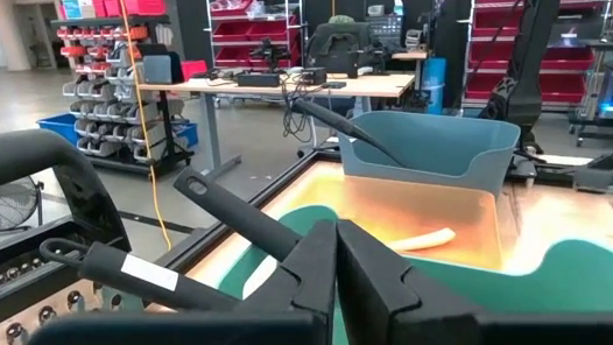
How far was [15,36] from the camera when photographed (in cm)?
463.3

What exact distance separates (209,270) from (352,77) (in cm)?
225.1

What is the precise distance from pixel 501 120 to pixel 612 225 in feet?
0.75

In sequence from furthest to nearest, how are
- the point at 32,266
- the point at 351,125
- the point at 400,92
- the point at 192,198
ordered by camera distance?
the point at 400,92 > the point at 351,125 > the point at 192,198 > the point at 32,266

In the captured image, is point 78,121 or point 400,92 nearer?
point 400,92

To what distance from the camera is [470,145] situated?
65.7 cm

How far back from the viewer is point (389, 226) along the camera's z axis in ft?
1.85

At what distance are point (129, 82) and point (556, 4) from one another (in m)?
2.64

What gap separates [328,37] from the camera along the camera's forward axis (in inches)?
119.49

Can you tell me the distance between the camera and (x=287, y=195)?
665 millimetres

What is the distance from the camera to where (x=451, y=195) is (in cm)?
52.5

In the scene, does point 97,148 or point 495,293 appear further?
point 97,148

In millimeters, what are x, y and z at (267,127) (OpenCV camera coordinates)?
(-435, -498, 4187)

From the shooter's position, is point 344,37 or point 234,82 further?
point 344,37

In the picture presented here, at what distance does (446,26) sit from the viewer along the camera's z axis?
12.776 feet

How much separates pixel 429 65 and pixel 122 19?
258.8 cm

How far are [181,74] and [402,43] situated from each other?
237.2 centimetres

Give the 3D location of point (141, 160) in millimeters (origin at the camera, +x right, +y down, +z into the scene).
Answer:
(-1286, -95, 2912)

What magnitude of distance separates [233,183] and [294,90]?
0.96 m

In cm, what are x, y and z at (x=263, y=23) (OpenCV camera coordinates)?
(-50.2, -174.8, 442.1)

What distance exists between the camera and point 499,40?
372.8cm

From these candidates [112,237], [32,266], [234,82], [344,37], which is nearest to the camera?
[32,266]

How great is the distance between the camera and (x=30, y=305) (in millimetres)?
169
